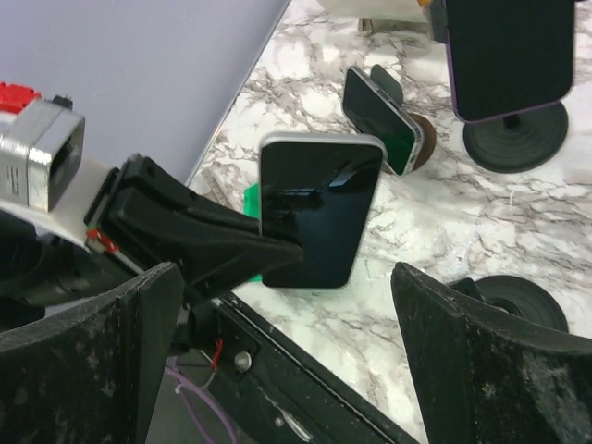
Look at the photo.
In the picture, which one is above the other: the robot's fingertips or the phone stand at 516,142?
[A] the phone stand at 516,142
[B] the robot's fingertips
A

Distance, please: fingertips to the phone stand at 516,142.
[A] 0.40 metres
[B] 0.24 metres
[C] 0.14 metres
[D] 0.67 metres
A

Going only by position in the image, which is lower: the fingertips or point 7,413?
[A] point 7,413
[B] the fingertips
A

